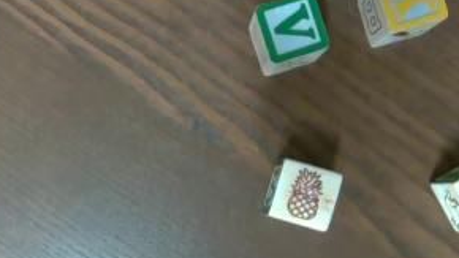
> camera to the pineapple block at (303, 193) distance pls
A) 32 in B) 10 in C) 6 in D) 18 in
B) 10 in
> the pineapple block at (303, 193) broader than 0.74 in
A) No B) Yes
B) Yes
